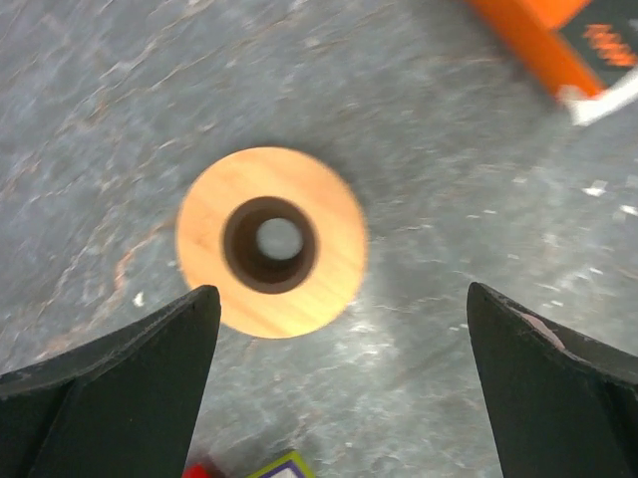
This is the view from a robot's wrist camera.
Is the spot at pixel 128,256 less than 200 mm from the camera?
No.
Would you say the spot at pixel 122,44 sits under 200 mm away from the camera?
No.
At what distance from the camera does the spot at pixel 474,161 appear? A rough figure will do.
Around 264 mm.
Give me the range from the camera to the spot at pixel 476,21. A rough figure will do.
Around 250 mm.
Estimate the distance that separates the spot at pixel 476,21 and the spot at pixel 474,161. A rough figure will do.
Around 83 mm.
